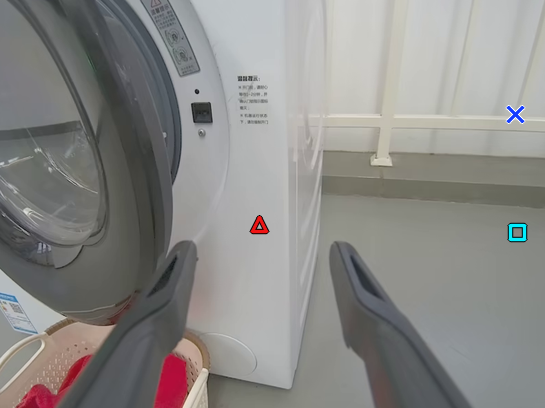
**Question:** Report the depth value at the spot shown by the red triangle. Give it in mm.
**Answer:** ~386 mm

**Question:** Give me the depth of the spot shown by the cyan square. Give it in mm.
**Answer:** ~939 mm

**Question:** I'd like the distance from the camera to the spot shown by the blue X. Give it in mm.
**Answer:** ~1058 mm

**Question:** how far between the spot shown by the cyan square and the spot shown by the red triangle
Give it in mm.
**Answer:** ~873 mm

